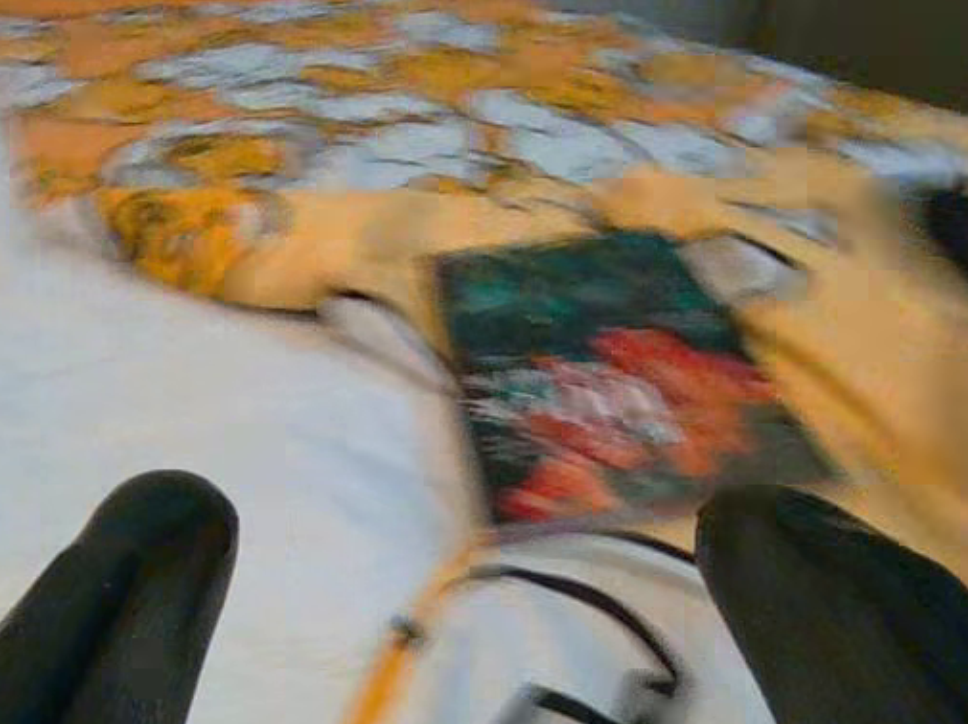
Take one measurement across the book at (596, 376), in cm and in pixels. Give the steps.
Actual span: about 13.5 cm
Endpoints: (460, 405), (744, 346)
Apparent span = sqrt((744 - 460)^2 + (405 - 346)^2) = 290 px
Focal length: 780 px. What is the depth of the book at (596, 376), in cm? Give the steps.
Depth = focal length * actual span / apparent span = 780 * 13.5 / 290 = 36.3 cm
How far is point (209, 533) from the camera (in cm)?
9.6
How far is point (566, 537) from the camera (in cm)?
28.8
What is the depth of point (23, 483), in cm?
33.9
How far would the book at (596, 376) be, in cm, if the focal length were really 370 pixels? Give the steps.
Depth = focal length * actual span / apparent span = 370 * 13.5 / 290 = 17.2 cm
